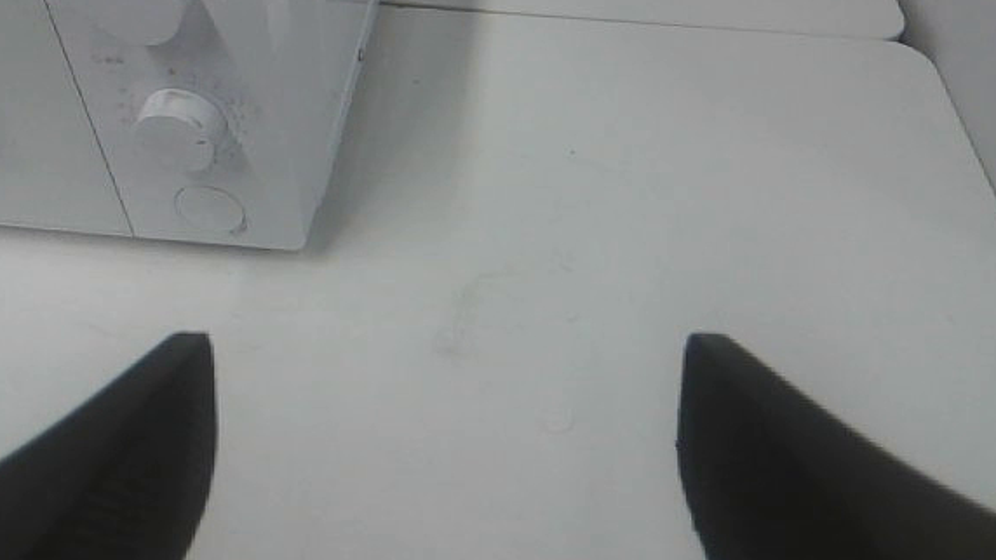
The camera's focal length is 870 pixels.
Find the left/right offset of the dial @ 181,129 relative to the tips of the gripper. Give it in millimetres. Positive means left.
112

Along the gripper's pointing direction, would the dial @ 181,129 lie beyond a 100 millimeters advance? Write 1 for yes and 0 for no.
1

